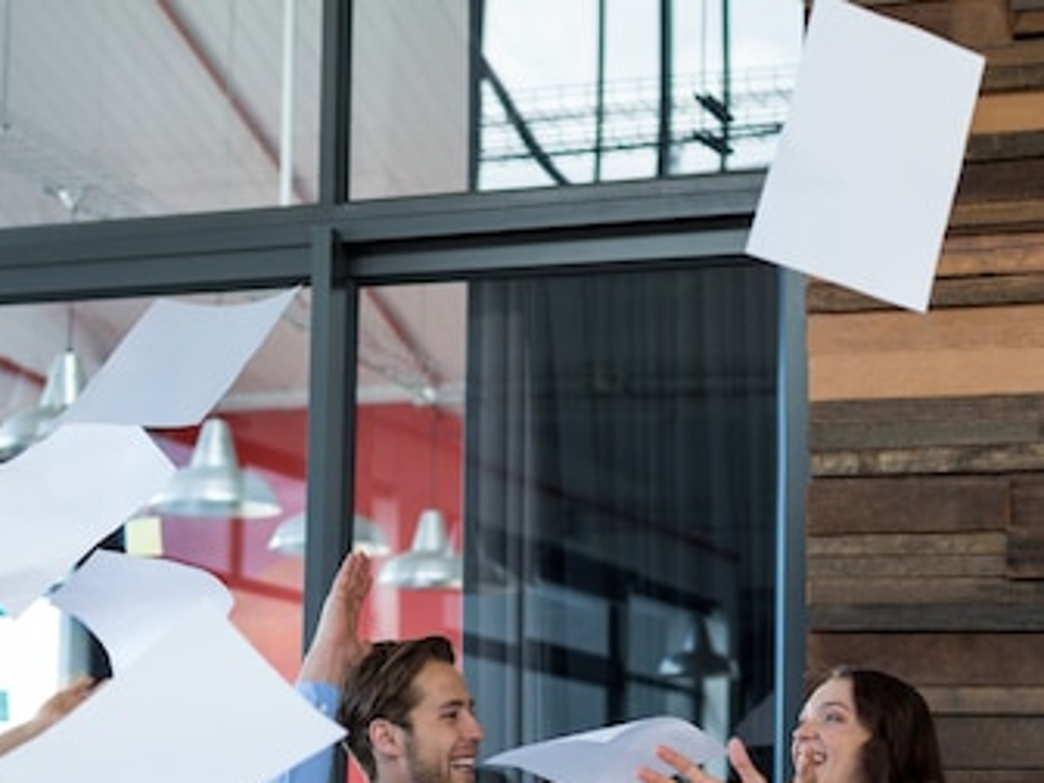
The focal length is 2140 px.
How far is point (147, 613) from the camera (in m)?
2.189
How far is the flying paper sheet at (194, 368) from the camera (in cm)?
220.3
